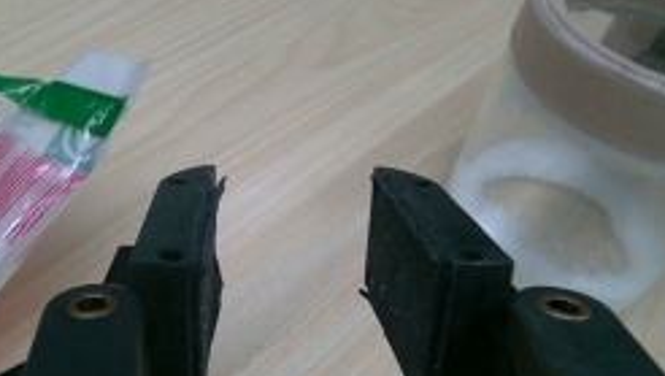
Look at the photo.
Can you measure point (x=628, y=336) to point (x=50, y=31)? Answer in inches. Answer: 11.7 inches
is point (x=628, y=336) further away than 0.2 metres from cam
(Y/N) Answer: N
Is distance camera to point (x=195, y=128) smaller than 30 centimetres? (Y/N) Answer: Y
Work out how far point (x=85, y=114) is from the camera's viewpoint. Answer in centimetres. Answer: 14.4 centimetres
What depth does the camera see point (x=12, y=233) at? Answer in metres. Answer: 0.127 metres
